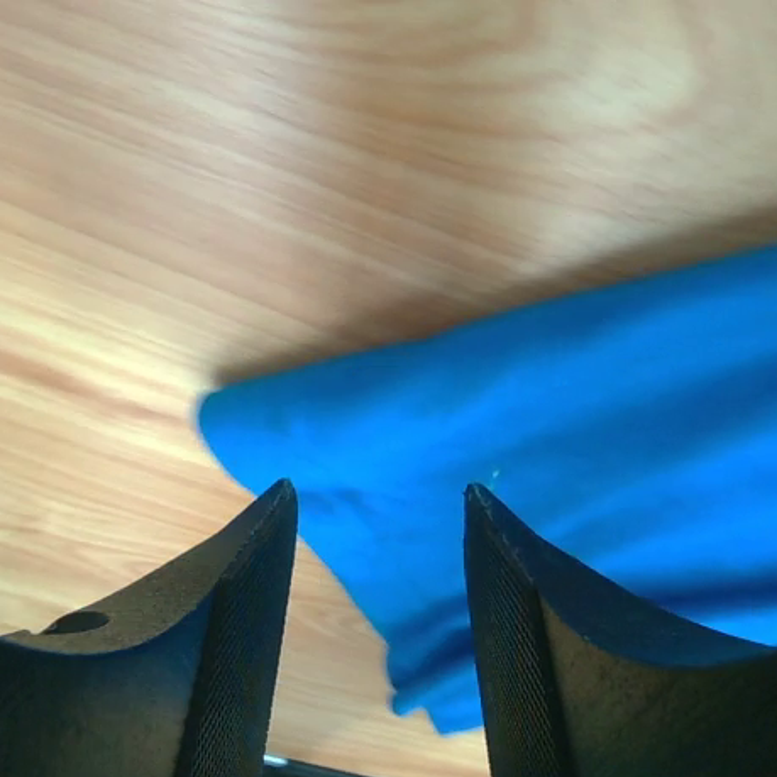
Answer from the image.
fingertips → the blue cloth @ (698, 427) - 8.2 cm
